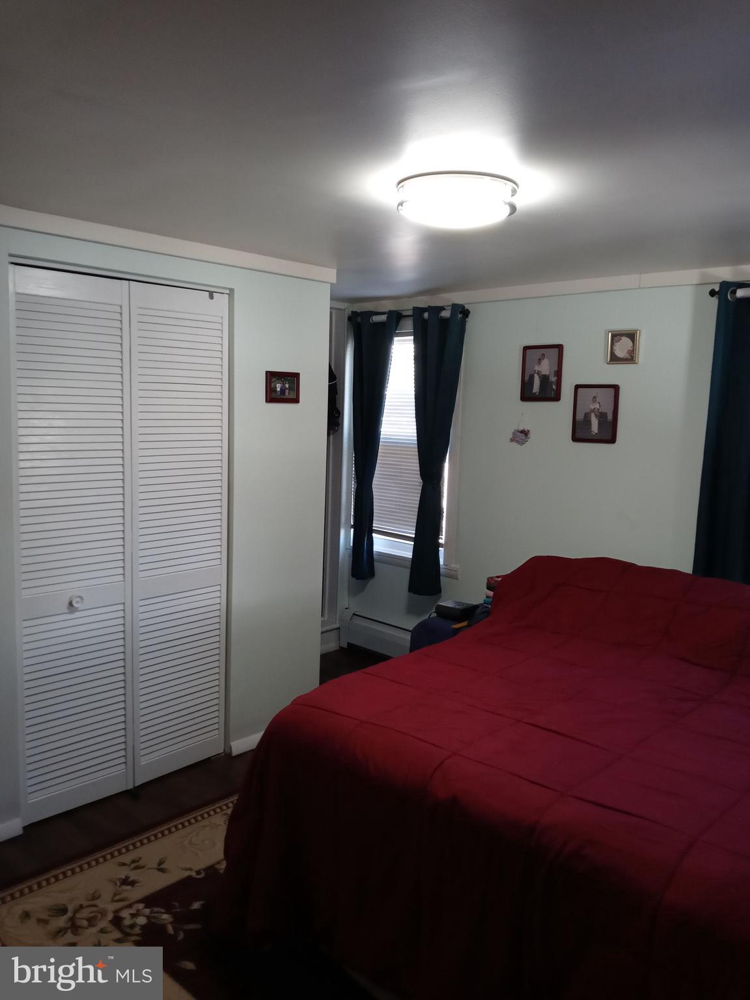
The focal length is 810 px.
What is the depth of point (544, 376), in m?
4.077
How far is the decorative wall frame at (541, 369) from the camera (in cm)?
408.7
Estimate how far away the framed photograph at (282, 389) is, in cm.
357.2
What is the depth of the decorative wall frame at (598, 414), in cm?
389.8
